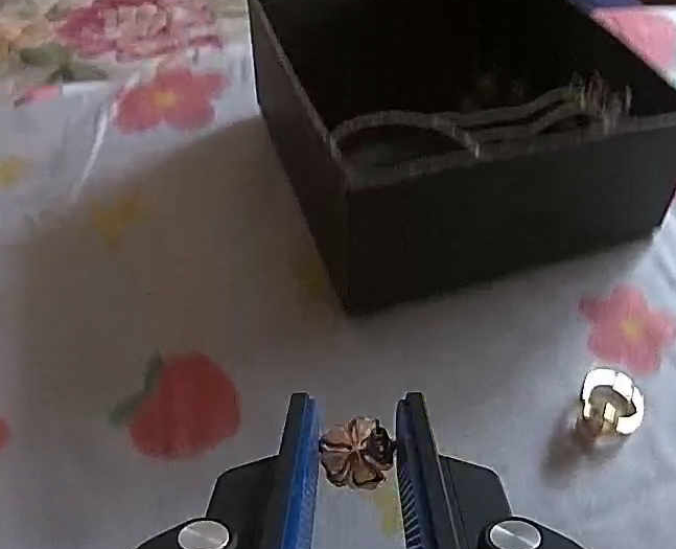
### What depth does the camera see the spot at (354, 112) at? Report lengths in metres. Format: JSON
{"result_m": 0.272}

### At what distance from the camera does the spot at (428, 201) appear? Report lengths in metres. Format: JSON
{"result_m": 0.169}

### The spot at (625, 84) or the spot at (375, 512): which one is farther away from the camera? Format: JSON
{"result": "spot at (625, 84)"}

